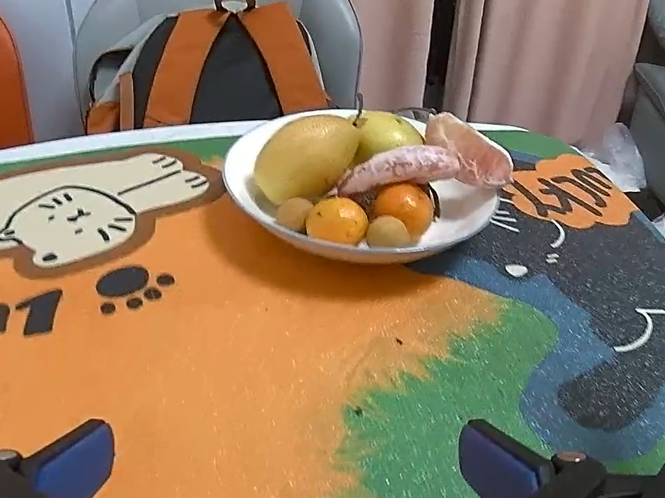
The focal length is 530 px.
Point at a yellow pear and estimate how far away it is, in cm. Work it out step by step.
Pixel: (303, 160)
Opposite edges: (263, 194), (351, 119)
Span in pixels = sqrt((351 - 263)^2 + (194 - 119)^2) = 116 px
Actual span: about 8.6 cm
Distance from the camera = focal length * actual span / span in pixels = 530 * 8.6 / 116 = 39.3 cm
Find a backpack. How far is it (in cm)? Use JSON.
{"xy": [200, 64], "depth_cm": 70.9}
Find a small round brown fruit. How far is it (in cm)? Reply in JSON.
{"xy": [386, 231], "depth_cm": 33.4}
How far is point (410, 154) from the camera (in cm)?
34.4
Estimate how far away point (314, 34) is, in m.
0.761
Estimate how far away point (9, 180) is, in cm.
46.1
